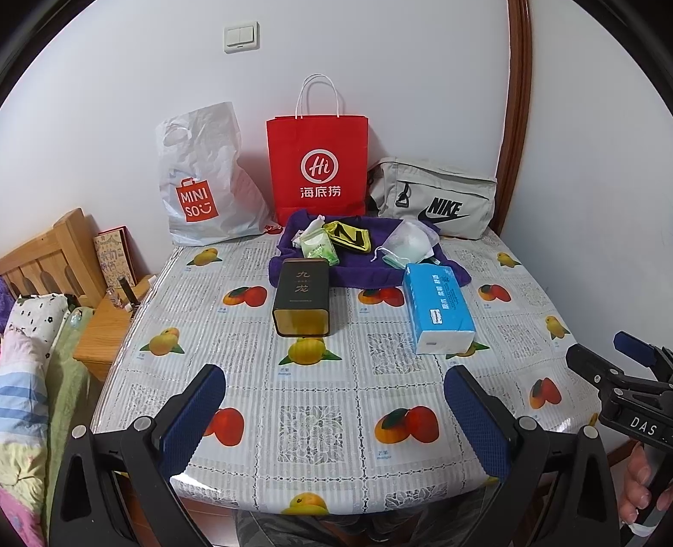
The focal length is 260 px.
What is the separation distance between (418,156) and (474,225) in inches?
10.17

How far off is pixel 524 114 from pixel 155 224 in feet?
4.036

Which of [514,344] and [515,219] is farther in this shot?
[515,219]

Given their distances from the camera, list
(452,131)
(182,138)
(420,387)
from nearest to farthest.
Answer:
(420,387)
(182,138)
(452,131)

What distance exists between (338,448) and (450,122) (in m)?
0.828

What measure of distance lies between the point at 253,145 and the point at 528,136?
0.832m

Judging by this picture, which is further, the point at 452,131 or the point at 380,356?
the point at 452,131

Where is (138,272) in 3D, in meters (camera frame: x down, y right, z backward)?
(-0.018, -0.740, -0.787)

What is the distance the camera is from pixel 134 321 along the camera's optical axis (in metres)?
0.392

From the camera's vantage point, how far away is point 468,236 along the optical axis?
649mm

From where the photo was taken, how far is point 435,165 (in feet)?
1.994

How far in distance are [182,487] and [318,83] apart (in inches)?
32.76

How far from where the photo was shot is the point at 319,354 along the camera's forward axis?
0.368 m

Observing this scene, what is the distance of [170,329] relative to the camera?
38.7 cm

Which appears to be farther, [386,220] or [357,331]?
[386,220]

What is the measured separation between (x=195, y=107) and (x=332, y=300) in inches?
24.34

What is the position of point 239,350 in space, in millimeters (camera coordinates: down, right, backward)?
(115, -147, -367)

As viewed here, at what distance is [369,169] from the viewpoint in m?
0.688

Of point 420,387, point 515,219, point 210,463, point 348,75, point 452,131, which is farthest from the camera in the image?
point 515,219

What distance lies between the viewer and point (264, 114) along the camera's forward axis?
0.580m

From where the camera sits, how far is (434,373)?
13.35 inches

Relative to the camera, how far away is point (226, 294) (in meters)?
0.462

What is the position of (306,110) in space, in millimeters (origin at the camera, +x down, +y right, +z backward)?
(-426, -76, -591)
